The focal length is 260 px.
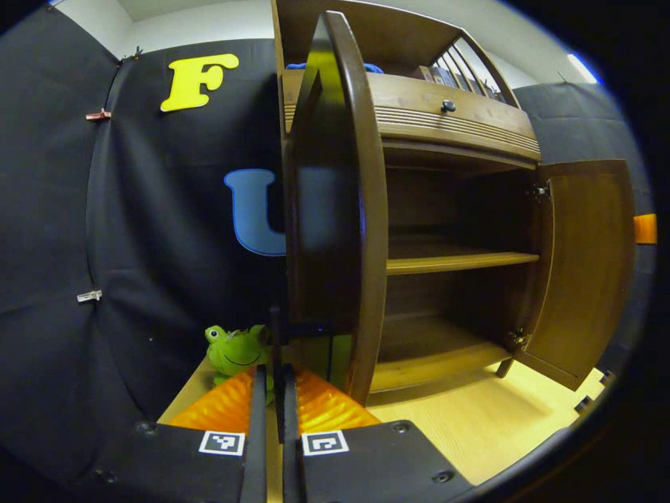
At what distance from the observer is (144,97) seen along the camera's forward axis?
0.558 m

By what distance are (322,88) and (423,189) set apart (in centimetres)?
70.6

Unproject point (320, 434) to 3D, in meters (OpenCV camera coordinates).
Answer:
(0.000, 0.069, 0.065)

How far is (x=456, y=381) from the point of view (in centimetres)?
48.9

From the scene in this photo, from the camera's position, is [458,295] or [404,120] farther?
[458,295]

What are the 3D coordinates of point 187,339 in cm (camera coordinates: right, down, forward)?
(-51.4, 37.4, 75.7)

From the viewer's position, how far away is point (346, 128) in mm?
97

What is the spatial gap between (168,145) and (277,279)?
626 millimetres

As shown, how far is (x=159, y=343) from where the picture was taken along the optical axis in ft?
2.358

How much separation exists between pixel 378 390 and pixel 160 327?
756mm

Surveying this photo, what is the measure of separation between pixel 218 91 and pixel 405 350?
1.087m

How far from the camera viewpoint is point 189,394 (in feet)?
1.494

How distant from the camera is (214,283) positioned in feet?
2.472

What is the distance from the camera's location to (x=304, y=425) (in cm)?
7.2

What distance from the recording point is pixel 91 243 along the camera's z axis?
1.739ft

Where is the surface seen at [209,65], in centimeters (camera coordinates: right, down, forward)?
(-41.1, -80.5, 62.9)

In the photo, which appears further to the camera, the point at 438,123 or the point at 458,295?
the point at 458,295

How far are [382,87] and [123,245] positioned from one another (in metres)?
0.877

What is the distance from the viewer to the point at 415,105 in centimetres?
36.0

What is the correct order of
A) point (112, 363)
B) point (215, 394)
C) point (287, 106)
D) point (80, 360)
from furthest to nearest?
point (112, 363), point (80, 360), point (287, 106), point (215, 394)

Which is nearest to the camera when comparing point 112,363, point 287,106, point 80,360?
point 287,106

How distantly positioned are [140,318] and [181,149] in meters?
0.683

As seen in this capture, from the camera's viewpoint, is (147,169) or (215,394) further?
(147,169)
